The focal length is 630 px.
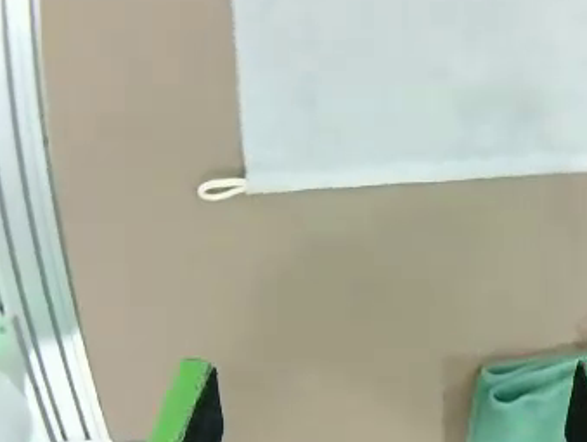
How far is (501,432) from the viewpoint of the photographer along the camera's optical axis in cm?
57.2

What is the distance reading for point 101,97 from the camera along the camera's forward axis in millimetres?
454

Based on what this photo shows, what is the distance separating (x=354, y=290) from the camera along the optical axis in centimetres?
52.8

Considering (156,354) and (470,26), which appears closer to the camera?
(470,26)

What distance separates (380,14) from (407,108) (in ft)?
0.253

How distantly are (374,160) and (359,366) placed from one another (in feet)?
0.619

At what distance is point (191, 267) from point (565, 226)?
1.091ft

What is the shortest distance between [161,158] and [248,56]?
0.102 m

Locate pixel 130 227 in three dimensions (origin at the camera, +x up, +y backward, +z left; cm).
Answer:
(-0.6, -48.9, 13.0)

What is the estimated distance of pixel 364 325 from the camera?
540mm

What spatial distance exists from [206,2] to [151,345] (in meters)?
0.283

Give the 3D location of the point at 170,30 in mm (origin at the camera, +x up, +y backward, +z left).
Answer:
(139, -444, 93)

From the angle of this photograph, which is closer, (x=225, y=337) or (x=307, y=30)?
(x=307, y=30)

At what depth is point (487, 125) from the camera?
495 mm

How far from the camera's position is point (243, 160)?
48.2 cm

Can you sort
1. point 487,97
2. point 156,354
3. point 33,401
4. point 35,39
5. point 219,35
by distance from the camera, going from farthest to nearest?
point 33,401 > point 35,39 > point 156,354 > point 487,97 > point 219,35

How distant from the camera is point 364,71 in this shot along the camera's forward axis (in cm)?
47.0

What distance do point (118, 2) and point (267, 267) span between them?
9.41 inches

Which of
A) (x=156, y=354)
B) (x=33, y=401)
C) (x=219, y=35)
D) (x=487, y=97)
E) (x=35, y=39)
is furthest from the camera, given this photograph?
(x=33, y=401)

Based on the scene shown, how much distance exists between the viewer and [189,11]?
1.449ft

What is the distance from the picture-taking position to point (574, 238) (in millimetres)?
540

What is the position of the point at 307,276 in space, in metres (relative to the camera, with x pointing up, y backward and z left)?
(-0.046, -0.519, -0.011)

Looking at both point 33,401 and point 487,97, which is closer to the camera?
point 487,97
